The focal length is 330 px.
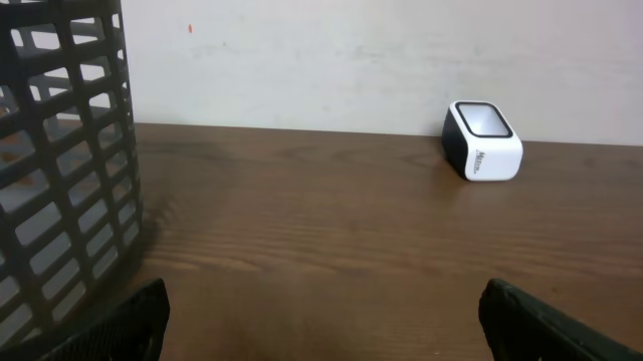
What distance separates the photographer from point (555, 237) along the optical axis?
15.48 inches

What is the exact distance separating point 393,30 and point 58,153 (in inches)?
19.74

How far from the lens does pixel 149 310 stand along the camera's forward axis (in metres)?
0.086

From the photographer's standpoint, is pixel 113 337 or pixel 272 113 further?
pixel 272 113

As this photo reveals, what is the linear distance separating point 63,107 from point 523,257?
0.431 meters

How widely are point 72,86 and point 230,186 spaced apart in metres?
0.266

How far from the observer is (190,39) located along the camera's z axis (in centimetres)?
54.3

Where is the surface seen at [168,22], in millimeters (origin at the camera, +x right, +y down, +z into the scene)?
(-256, -259, 529)

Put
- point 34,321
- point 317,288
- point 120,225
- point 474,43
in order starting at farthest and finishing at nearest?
point 474,43
point 317,288
point 120,225
point 34,321

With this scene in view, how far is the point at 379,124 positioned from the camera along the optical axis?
0.622m

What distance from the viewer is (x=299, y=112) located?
1.995 feet

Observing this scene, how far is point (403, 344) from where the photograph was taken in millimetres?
266

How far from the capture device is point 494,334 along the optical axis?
0.088 metres

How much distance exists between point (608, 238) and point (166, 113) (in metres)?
0.706

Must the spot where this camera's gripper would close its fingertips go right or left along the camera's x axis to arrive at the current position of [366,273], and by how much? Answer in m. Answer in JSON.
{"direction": "right", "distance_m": 0.043}

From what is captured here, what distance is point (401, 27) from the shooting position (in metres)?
0.538

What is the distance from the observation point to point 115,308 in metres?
0.073

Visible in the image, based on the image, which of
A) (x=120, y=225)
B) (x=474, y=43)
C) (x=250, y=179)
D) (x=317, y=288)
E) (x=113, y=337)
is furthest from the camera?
(x=474, y=43)

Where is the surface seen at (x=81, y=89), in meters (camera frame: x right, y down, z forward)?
(-0.150, -0.056, 0.199)

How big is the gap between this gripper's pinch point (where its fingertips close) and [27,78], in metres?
0.183

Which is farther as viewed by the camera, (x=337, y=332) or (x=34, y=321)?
(x=337, y=332)

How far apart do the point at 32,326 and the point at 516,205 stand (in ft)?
1.679

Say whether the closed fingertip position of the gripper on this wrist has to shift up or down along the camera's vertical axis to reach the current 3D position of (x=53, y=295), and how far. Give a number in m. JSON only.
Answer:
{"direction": "down", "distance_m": 0.039}

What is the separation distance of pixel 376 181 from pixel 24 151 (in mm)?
389

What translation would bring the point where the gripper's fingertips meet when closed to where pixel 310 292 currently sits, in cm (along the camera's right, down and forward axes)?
(-1.2, 7.1, 21.0)

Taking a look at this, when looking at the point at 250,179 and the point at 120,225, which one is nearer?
the point at 120,225

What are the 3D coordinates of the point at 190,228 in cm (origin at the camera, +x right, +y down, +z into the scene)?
(-15.4, 5.4, 37.2)
